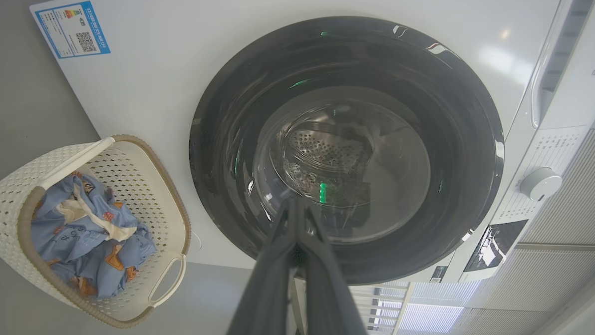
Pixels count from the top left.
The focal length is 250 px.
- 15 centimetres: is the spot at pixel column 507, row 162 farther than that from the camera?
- yes
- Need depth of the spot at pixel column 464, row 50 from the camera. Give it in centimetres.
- Roughly 27.0 centimetres.
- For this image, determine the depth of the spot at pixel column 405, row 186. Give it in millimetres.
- It's roughly 414 millimetres from the lens.
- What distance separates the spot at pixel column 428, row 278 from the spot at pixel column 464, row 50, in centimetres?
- 46.6 centimetres
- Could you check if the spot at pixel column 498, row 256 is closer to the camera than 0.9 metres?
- yes
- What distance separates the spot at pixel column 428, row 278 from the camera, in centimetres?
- 53.0 centimetres or so.
